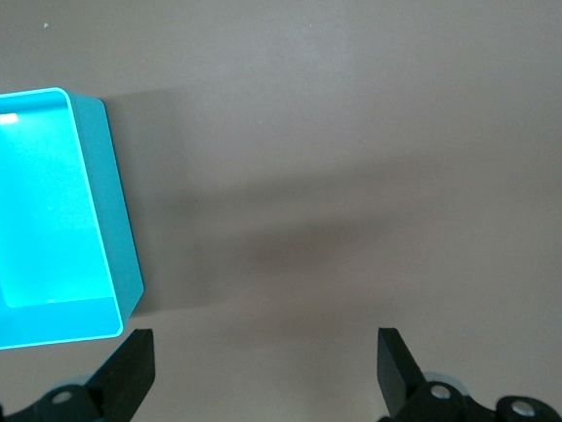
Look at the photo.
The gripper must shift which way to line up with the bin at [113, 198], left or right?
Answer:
Left, as far as I can tell.
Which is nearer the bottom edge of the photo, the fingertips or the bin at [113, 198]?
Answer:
The fingertips are closer to the bottom edge than the bin at [113, 198].
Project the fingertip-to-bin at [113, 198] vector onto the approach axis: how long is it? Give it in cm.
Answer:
35.7 cm or so.
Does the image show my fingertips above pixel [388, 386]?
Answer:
Yes.
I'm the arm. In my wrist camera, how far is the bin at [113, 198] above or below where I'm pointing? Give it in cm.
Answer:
It's 2.1 cm up.
